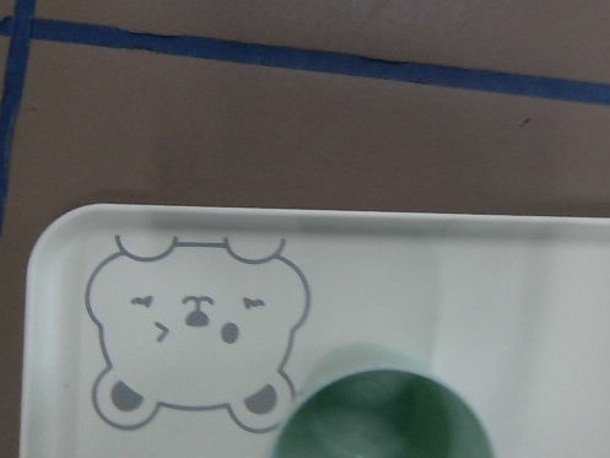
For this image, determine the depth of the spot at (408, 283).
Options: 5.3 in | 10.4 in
10.4 in

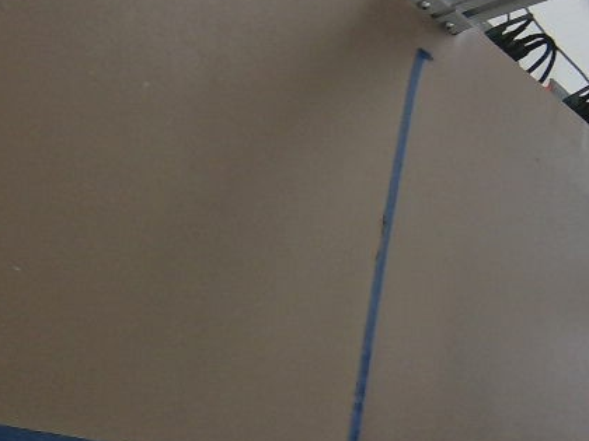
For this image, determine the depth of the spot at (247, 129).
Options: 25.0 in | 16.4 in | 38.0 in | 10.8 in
16.4 in

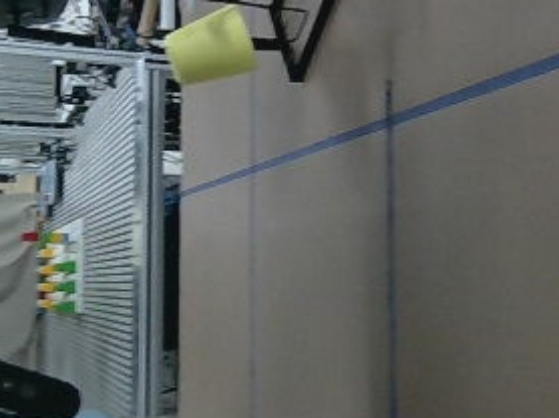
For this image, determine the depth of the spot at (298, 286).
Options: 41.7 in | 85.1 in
41.7 in

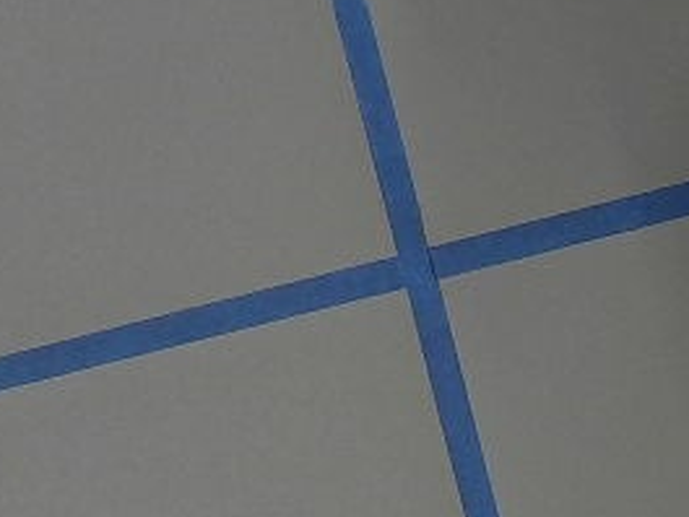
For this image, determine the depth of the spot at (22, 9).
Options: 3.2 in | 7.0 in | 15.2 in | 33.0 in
15.2 in

